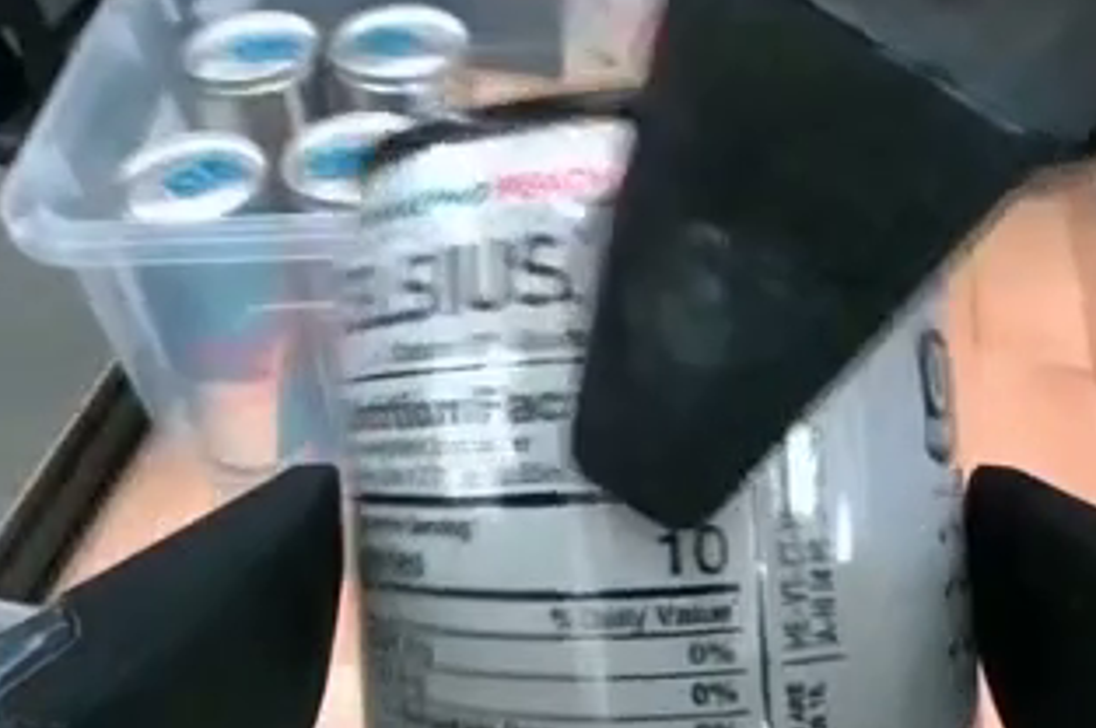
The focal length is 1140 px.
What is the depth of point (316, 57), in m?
0.441
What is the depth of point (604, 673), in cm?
8.9
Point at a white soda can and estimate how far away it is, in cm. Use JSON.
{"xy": [677, 698], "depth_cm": 8.8}
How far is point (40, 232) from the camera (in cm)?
33.9
